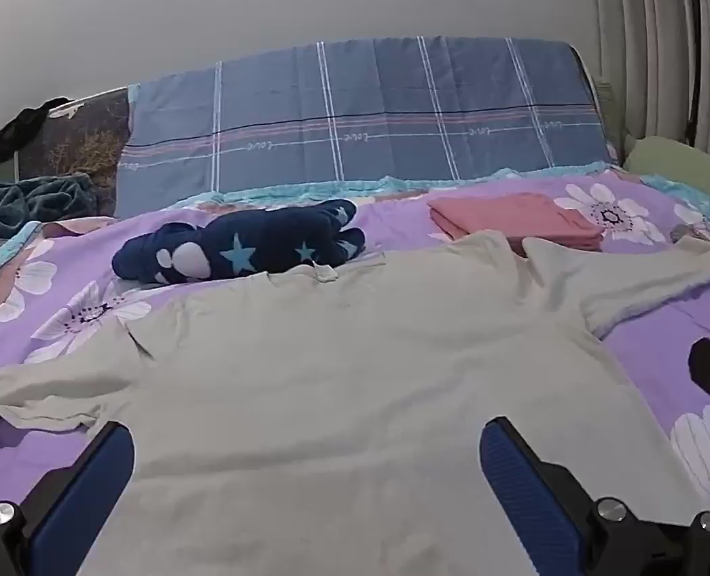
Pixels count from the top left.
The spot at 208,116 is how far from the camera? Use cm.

~104.1 cm.

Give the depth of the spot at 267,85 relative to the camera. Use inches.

~42.0 in.

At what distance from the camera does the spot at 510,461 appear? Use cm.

~9.4 cm.

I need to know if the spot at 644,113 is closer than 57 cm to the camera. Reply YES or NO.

NO.

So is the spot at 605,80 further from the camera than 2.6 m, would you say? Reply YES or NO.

NO.

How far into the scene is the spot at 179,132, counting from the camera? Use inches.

~40.3 in.

